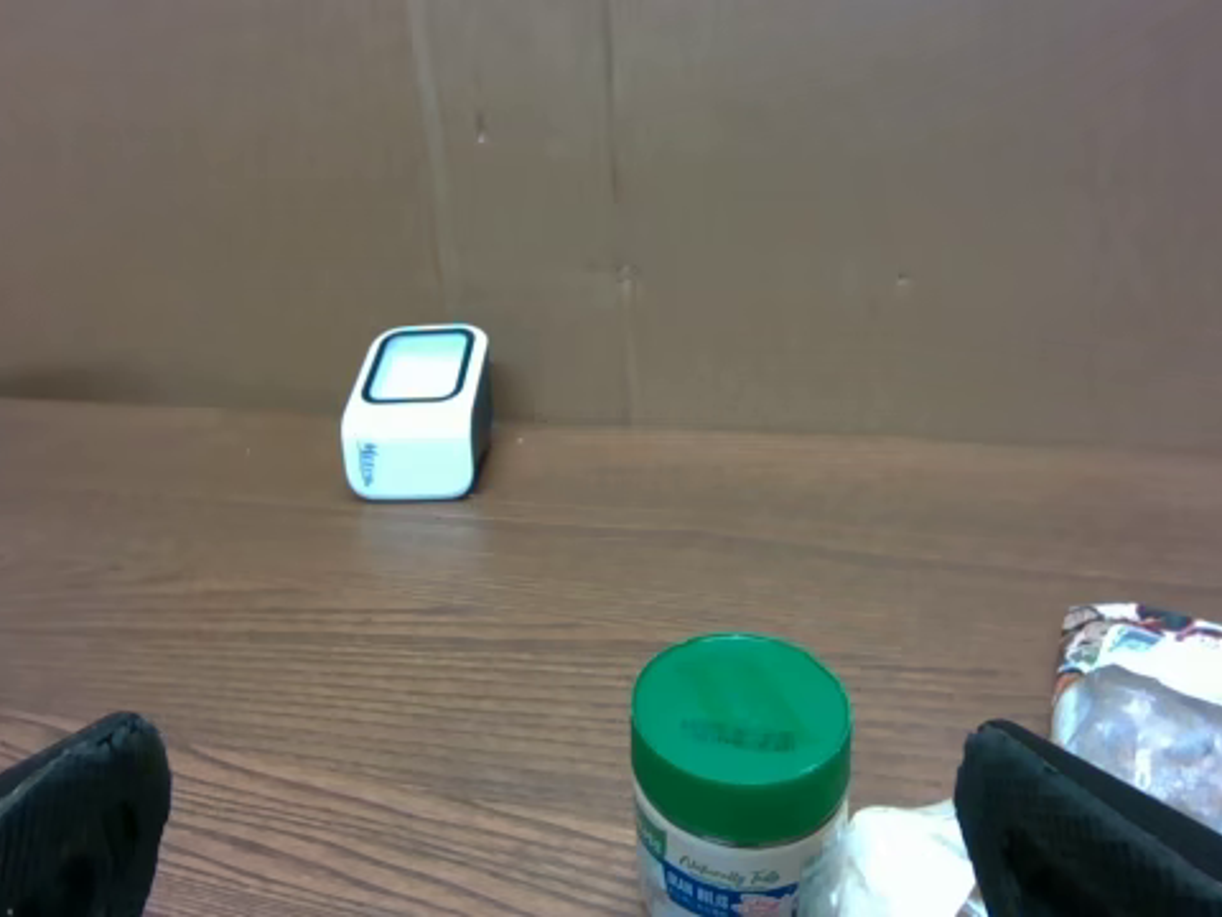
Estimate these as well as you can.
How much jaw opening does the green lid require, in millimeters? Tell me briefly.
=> The breadth of the green lid is about 60 mm.
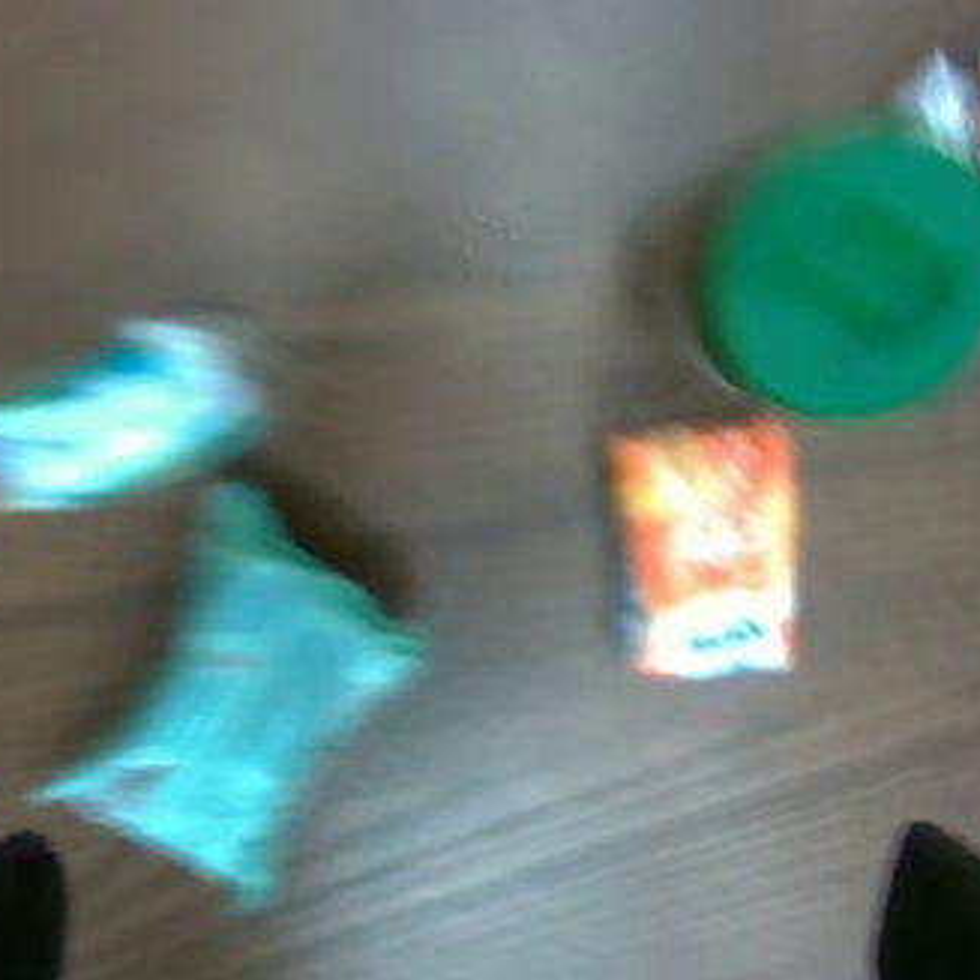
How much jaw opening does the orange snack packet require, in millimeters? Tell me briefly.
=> The breadth of the orange snack packet is about 52 mm.
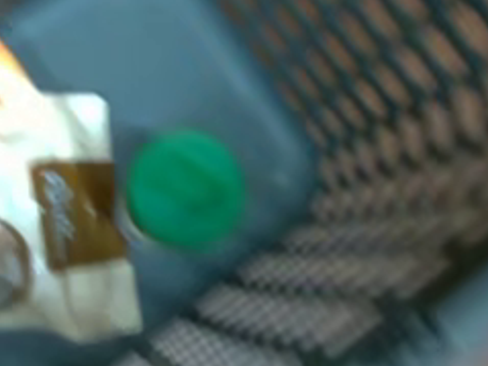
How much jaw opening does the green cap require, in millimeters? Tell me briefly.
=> The breadth of the green cap is about 65 mm.
